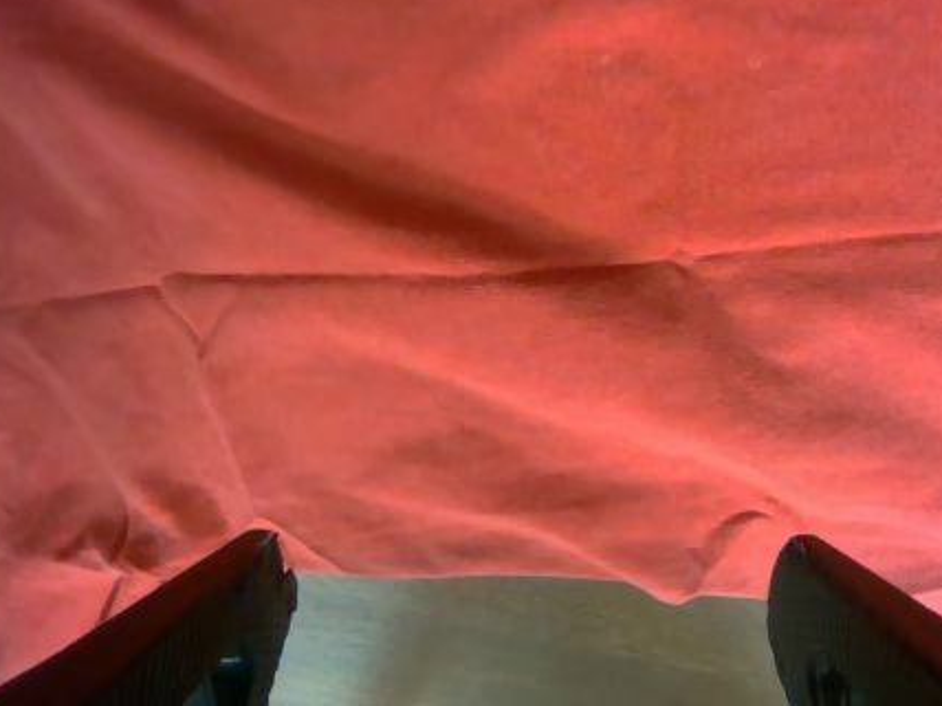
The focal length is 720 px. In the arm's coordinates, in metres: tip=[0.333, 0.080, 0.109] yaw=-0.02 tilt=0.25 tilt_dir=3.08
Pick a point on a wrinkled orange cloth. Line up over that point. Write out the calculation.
Wrinkled orange cloth: pixel (566, 245)
Going straight down, the gripper lands at: (636, 270)
Gap right in the picture ≈ -0.019 m
Gap up in the picture ≈ 0.007 m
Picture right, in the arm's axes = (cos(yaw), sin(yaw)) = (cos(-0.02), sin(-0.02)) = (1.000, -0.020)
Picture up, in the arm's axes = (-sin(yaw), cos(yaw)) = (0.020, 1.000)
Move = gap right × picture right + gap up × picture up = -0.019 × (1.000, -0.020) + 0.007 × (0.020, 1.000) = (-0.019, 0.007) m
Target = tip + move = (0.333, 0.080) + (-0.019, 0.007) = (0.314, 0.087) m
Length of the move = √((-0.019)² + 0.007²) = 0.02025 m
Lined up before moving (within 0.02 m)? 0.02025 ≥ 0.02, so no
